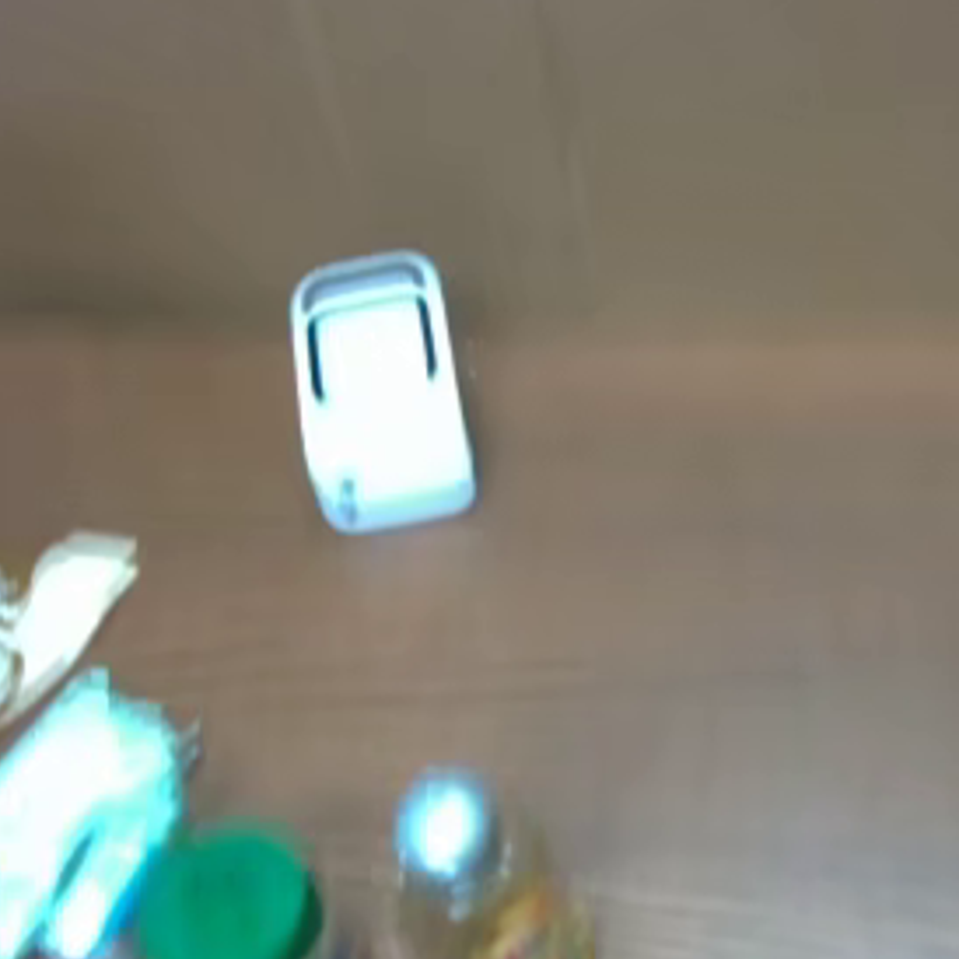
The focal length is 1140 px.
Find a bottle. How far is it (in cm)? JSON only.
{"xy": [498, 932], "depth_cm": 37.3}
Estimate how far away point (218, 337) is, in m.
0.810
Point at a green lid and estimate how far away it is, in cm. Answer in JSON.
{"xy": [232, 911], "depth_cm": 42.2}
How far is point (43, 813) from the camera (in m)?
0.534
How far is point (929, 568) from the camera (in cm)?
58.7
